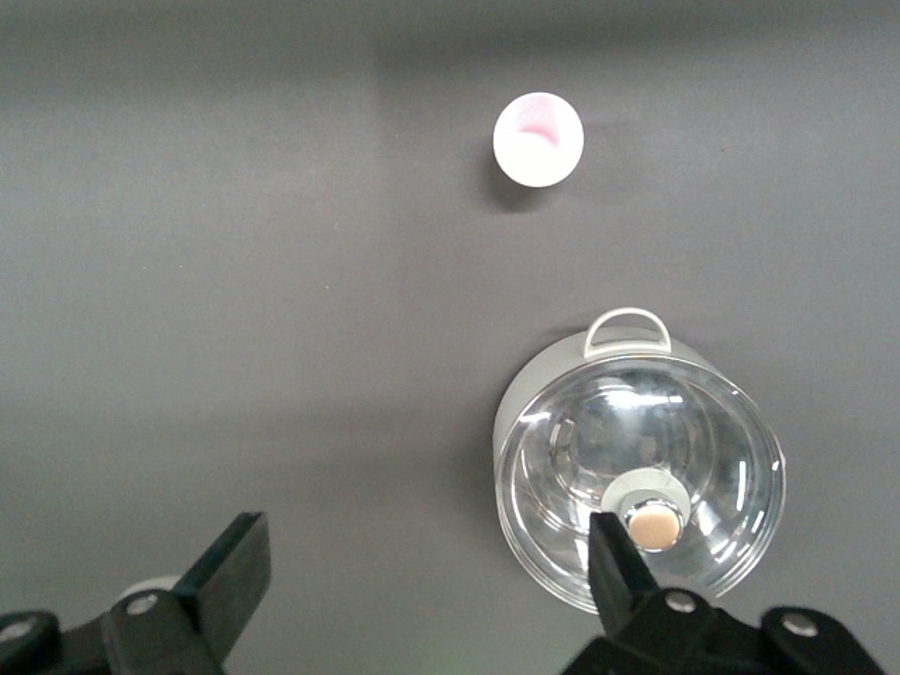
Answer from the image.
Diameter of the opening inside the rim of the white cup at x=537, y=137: 6.8 centimeters
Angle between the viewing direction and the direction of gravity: 11°
